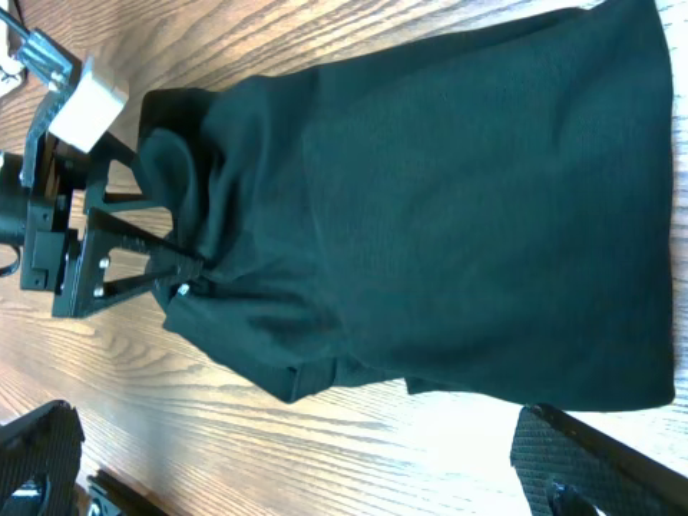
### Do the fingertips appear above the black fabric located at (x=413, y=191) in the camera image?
No

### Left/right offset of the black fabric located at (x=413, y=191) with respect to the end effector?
Right: 5.6 cm

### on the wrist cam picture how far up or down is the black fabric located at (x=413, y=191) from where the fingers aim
Up: 0.5 cm

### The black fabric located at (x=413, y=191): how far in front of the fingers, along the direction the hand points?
Approx. 14.9 cm

